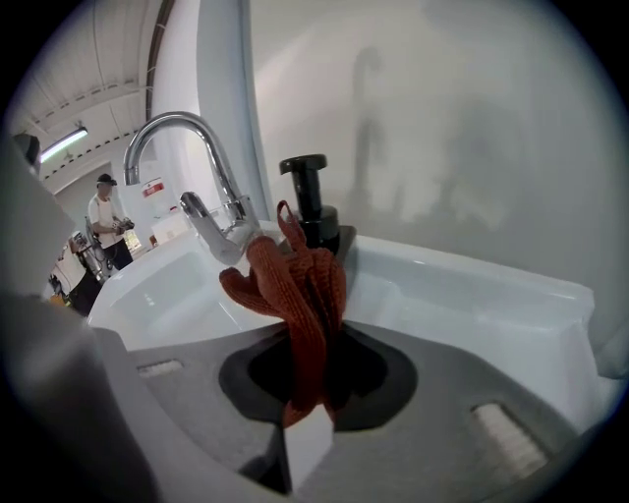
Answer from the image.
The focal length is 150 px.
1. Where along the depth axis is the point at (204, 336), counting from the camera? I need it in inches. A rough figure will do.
10 inches
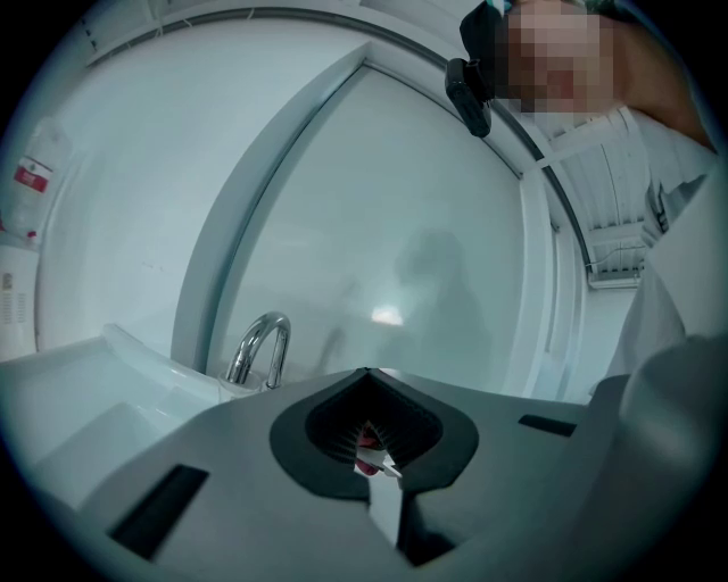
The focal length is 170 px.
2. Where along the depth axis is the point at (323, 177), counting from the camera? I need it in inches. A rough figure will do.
21 inches
